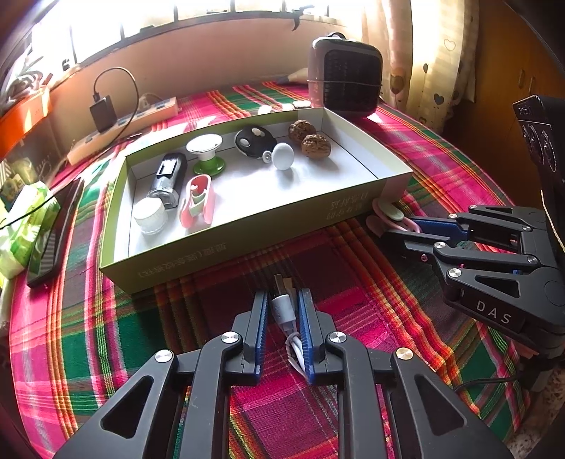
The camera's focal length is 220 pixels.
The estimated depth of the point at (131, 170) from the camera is 0.185 m.
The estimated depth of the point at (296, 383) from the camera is 0.098 m.
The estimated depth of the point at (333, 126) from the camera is 0.230 m.
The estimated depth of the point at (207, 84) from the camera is 0.422 m.
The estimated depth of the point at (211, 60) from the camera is 0.378 m.
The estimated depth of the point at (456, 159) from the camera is 0.255 m.
